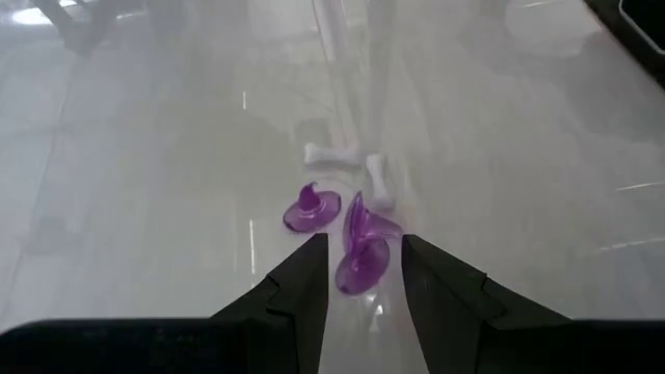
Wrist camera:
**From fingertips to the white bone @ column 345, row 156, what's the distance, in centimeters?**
5.1 cm

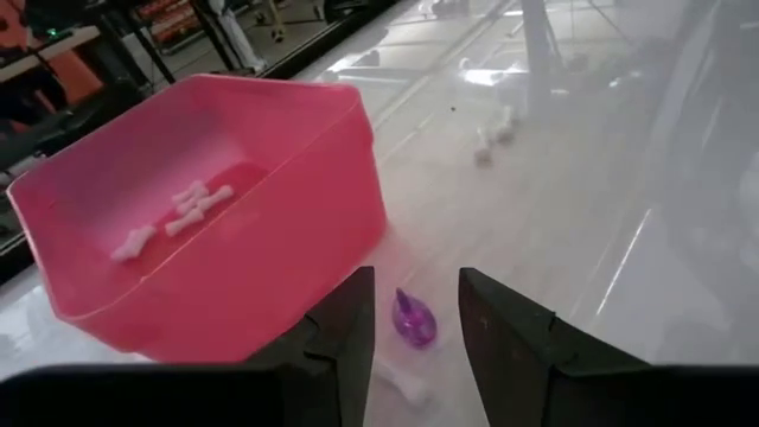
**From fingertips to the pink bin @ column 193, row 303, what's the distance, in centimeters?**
7.1 cm

